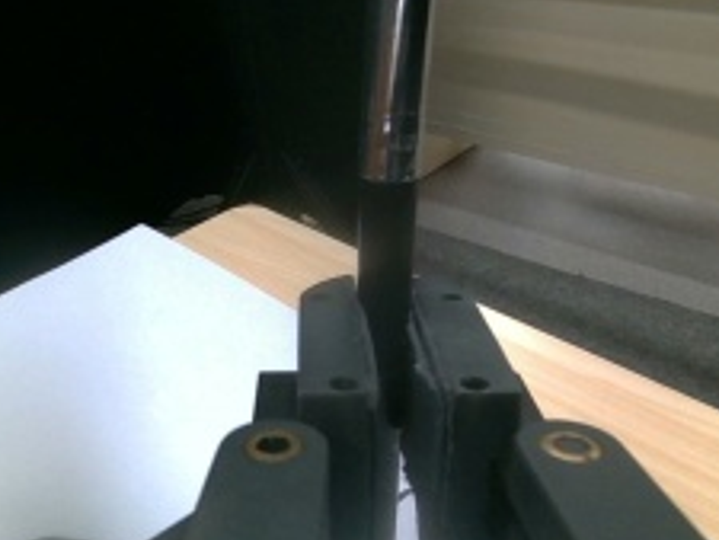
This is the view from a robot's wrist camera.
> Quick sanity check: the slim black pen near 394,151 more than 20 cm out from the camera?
No
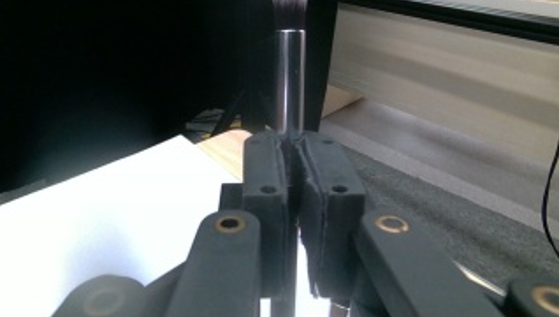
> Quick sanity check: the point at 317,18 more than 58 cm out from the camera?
Yes
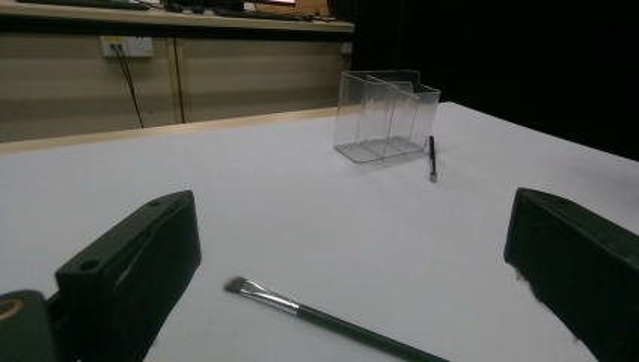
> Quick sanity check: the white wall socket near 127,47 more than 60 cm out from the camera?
Yes
